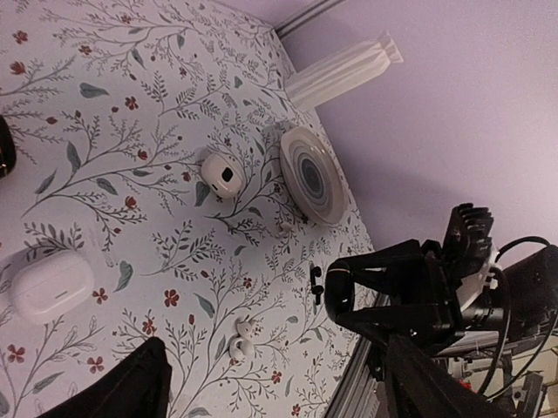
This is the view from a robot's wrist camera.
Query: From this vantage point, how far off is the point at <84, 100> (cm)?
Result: 23 cm.
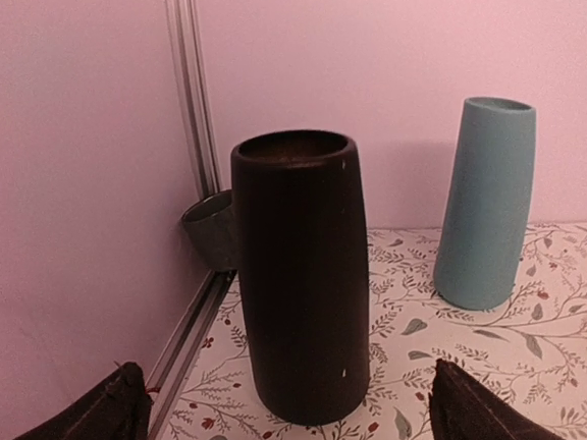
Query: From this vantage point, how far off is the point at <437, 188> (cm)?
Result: 48 cm.
